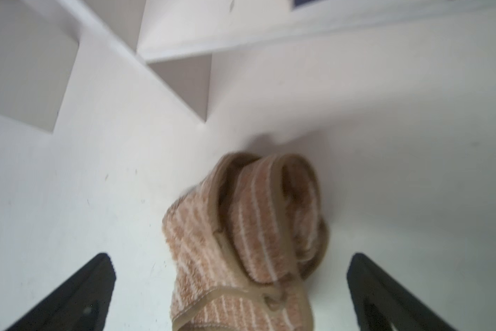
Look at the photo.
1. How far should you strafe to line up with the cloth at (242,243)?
Right: 0.008m
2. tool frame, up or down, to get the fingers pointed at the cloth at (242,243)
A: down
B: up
A
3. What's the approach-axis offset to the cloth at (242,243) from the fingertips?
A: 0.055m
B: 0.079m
A
